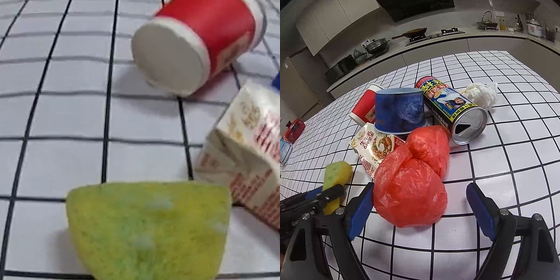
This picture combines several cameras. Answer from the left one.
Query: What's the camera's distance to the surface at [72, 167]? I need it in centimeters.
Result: Roughly 16.5 cm
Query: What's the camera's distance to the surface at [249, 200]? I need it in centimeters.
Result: Roughly 15.1 cm
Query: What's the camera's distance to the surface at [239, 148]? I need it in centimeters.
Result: Roughly 14.4 cm
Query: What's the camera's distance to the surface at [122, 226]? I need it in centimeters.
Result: Roughly 11.1 cm
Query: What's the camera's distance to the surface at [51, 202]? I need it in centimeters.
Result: Roughly 15.0 cm
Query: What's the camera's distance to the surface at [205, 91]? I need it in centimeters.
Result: Roughly 21.7 cm
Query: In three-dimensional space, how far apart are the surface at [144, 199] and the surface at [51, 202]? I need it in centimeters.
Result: Roughly 5.7 cm
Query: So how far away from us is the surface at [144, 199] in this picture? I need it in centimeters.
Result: Roughly 11.6 cm
